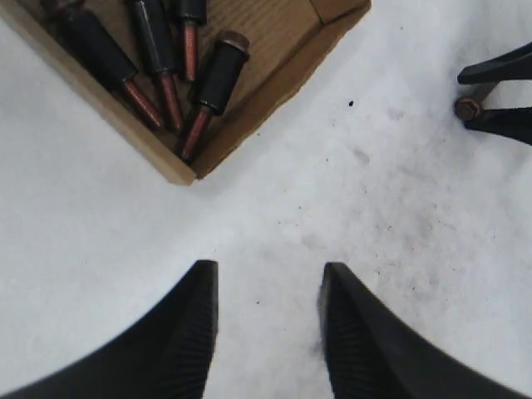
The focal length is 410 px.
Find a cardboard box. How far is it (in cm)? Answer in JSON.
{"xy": [293, 33], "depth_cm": 25.4}
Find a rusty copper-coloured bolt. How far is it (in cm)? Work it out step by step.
Position in the image: (217, 83)
Endpoints: (196, 90), (227, 104)
Span in pixels = √((227 − 196)² + (104 − 90)²) = 34 px
Real span ≈ 1.7 cm
Depth = focal length × real span / span in pixels = 410 × 1.7 / 34 = 20.5 cm
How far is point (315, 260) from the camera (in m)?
0.27
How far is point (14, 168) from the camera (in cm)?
18.9
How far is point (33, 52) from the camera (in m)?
0.19
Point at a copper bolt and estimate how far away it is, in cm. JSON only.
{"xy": [135, 97], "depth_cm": 20.1}
